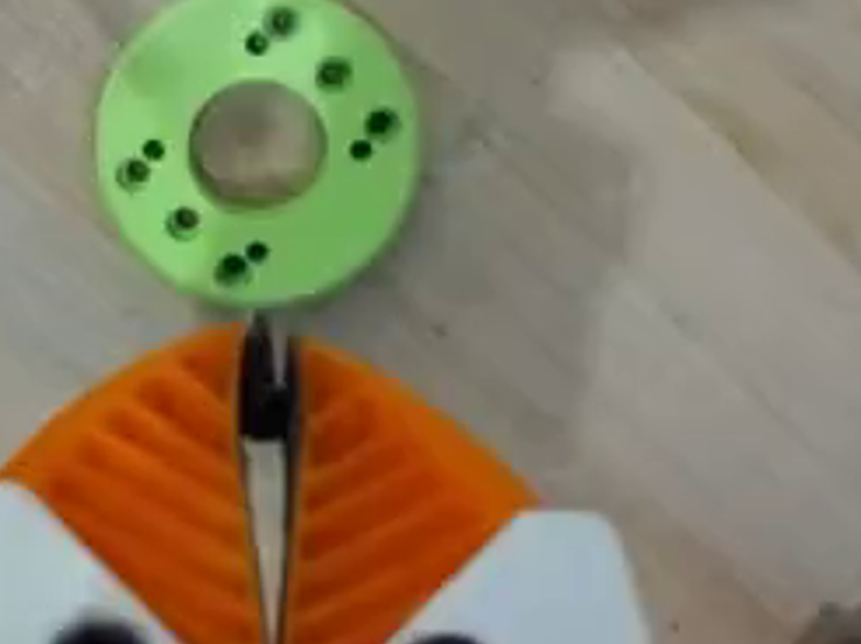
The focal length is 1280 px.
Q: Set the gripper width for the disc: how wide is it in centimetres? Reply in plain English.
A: The width across the disc works out to 8.8 centimeters.
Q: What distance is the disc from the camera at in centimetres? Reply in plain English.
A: The depth of the disc is 36.5 centimeters.
